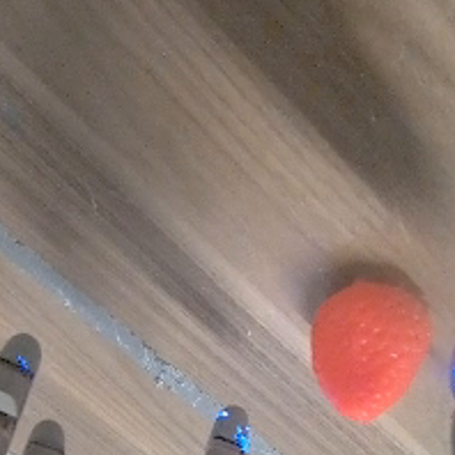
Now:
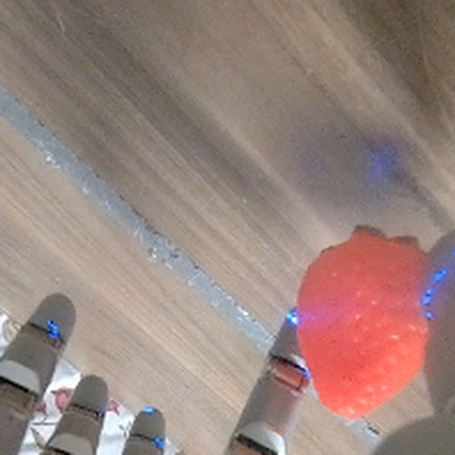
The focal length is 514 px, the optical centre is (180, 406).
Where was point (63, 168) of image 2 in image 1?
[78, 311]
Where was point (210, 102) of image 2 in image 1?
[221, 257]
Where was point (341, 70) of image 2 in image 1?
[333, 234]
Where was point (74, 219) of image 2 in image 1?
[83, 353]
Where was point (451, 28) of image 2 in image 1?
[420, 206]
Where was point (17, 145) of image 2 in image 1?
[35, 293]
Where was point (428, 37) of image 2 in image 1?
[402, 212]
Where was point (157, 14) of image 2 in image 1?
[179, 195]
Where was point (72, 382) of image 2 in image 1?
out of view
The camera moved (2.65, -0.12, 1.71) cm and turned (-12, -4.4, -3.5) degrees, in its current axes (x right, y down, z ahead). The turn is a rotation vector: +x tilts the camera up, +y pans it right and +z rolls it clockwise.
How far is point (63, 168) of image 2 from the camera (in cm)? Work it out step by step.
Same point in image 1: (78, 311)
Lens distortion: small, but non-square pixels can throw off triangulation
Estimated depth ≈ 24.3 cm
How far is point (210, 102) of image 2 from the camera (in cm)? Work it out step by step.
Same point in image 1: (221, 257)
Lens distortion: small, but non-square pixels can throw off triangulation
Estimated depth ≈ 17.2 cm
